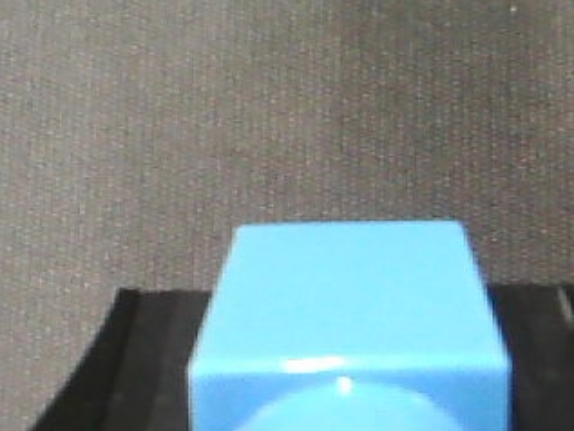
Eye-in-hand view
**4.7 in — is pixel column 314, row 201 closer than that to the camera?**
no

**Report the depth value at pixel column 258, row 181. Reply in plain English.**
Somewhere near 9.0 in.

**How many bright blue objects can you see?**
One.

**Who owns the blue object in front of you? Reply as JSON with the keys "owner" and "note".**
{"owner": null, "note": "The photo can't show who owns the blue object."}

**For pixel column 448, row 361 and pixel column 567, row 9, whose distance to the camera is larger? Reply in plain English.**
It's pixel column 567, row 9.

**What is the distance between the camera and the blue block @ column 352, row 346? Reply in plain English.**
Around 3.3 in.

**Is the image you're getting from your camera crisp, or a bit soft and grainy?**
A bit soft and grainy.

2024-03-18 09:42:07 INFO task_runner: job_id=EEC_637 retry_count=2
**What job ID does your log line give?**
The log line gives the job ID as EEC_637.

